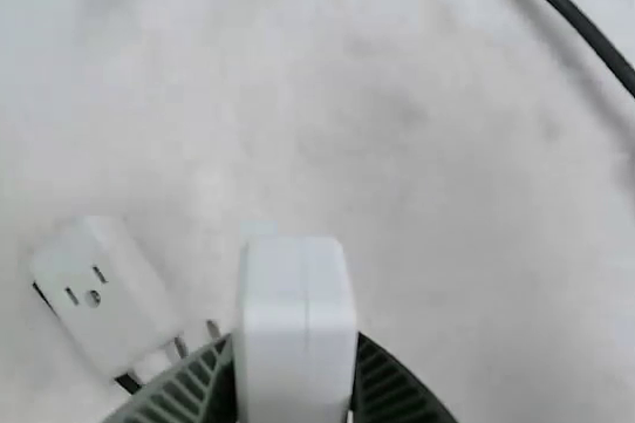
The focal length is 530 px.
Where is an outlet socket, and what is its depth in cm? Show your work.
Location: (89, 288)
Edges: (59, 229), (153, 354)
Span in pixels = sqrt((153 - 59)**2 + (354 - 229)**2) = 156 px
True span ~ 5.0 cm
Depth = focal length * true span / span in pixels = 530 * 5.0 / 156 = 17.0 cm
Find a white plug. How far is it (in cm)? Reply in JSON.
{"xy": [296, 312], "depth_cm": 10.4}
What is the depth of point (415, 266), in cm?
17.1
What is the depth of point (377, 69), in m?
0.152
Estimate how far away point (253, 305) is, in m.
0.106
